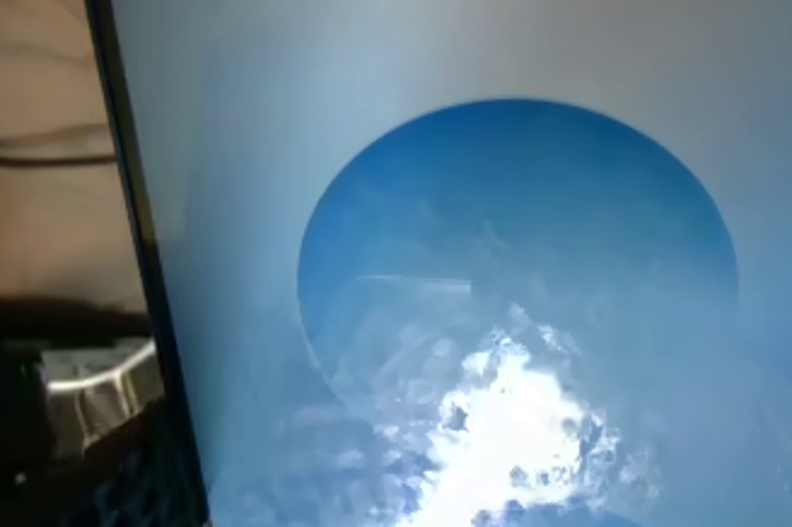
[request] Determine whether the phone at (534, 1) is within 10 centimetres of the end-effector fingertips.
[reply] Yes.
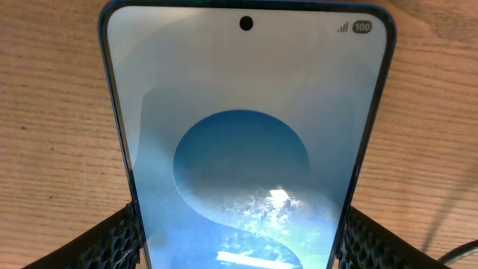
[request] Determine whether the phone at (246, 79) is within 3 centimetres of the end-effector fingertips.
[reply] No.
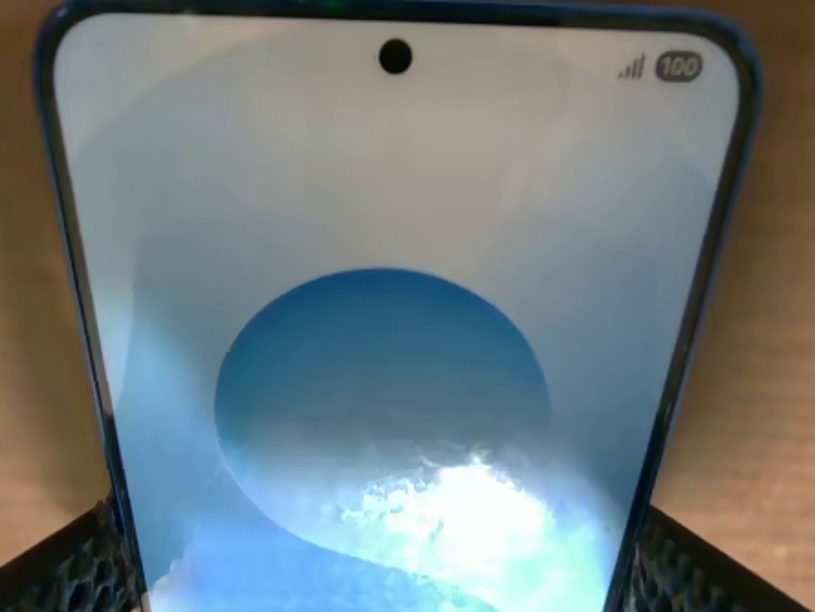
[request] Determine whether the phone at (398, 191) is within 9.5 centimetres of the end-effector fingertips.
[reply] Yes.
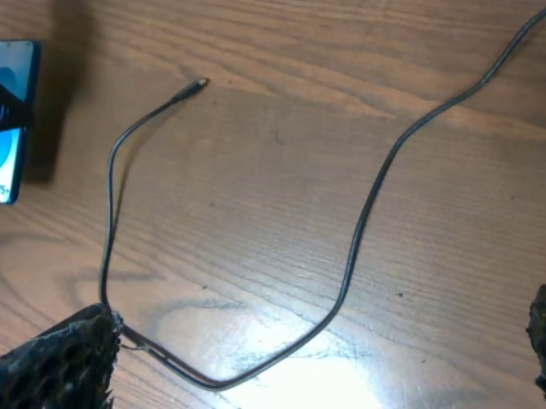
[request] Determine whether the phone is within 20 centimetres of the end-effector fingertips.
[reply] No.
